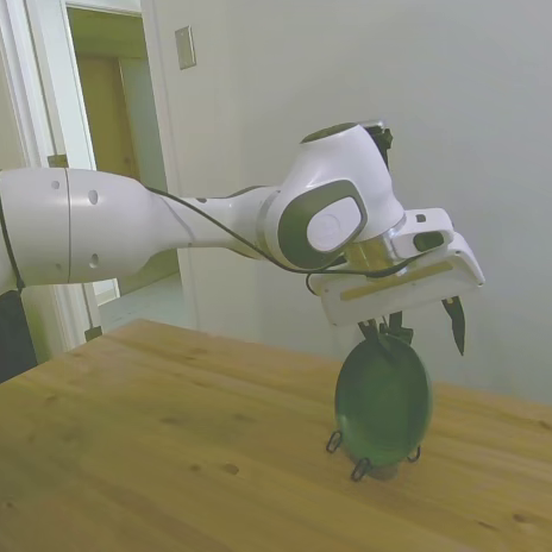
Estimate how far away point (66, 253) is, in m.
0.407
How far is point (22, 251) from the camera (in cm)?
39.4
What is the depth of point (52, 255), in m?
0.404
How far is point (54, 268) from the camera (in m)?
0.413
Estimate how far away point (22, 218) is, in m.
0.389
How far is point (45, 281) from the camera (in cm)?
42.8
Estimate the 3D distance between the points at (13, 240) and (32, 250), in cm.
1.7
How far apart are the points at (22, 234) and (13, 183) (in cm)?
4.5
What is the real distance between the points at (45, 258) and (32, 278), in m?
0.029
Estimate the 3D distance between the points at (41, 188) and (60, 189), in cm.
1.5
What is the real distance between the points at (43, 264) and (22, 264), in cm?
1.7
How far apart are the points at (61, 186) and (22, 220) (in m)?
0.046
